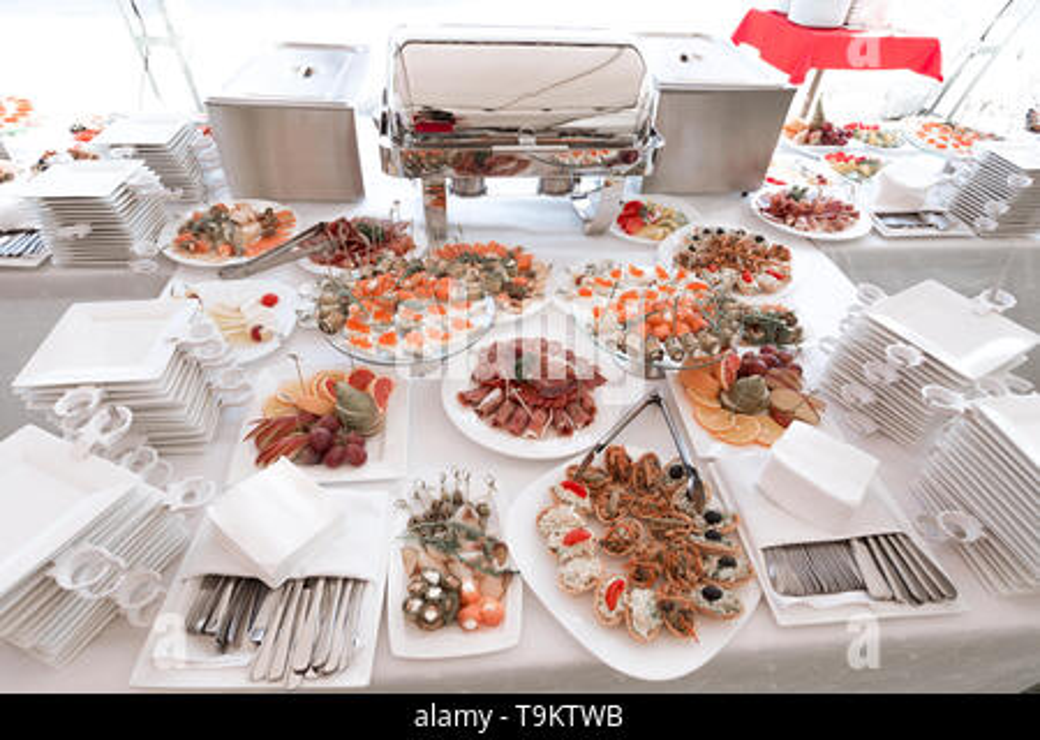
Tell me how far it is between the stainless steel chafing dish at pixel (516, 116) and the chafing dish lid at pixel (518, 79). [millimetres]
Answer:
71 millimetres
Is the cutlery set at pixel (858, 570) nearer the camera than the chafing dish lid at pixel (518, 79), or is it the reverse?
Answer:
The cutlery set is nearer the lens.
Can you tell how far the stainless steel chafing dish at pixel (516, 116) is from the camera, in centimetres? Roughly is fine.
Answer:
138 centimetres, roughly.
